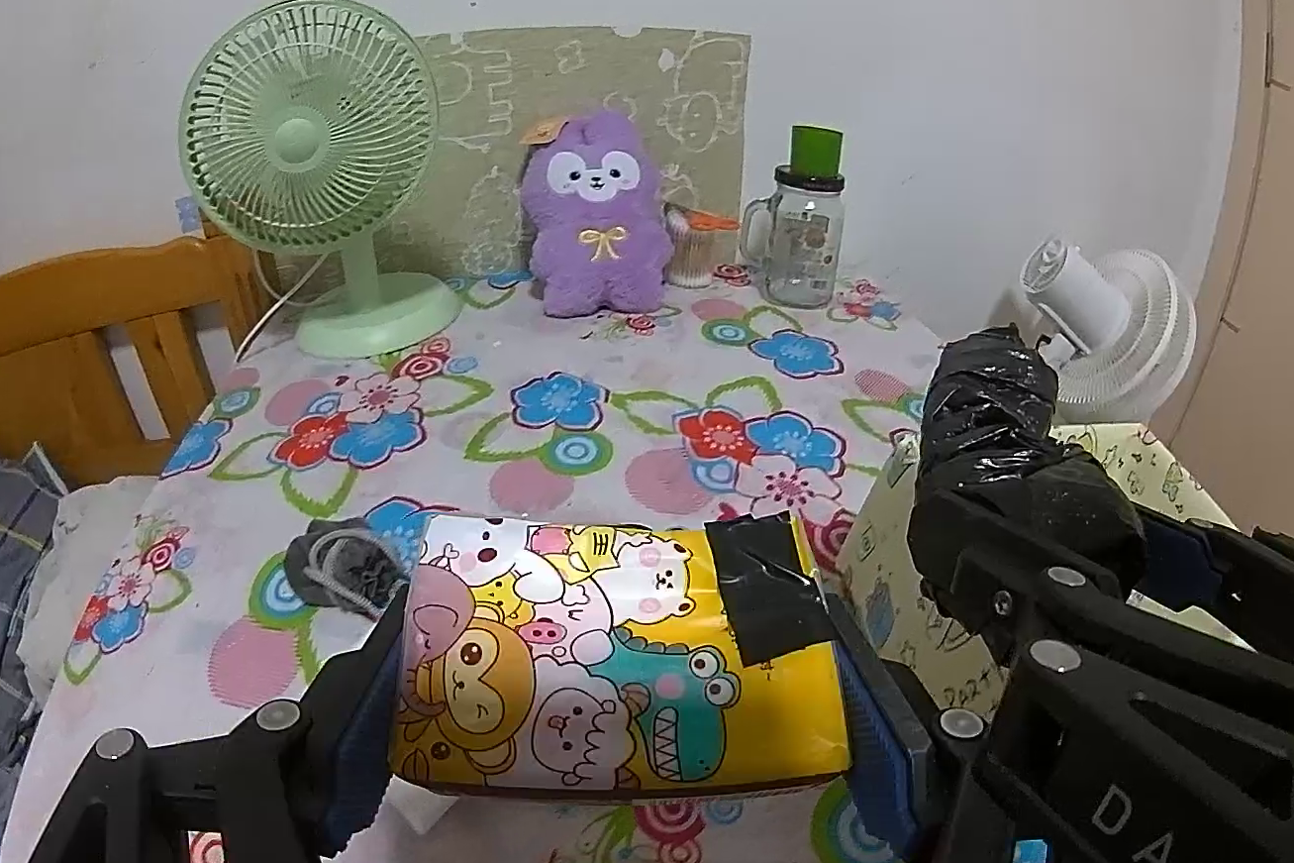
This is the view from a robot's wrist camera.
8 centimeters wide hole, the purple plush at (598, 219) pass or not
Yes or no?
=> No
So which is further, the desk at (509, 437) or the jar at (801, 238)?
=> The jar
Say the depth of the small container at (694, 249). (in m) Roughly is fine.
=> About 0.62 meters
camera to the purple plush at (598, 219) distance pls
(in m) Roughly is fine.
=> About 0.55 meters
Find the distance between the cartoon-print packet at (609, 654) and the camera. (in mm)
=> About 93 millimeters
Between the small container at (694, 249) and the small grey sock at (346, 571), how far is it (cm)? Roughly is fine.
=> About 48 centimeters
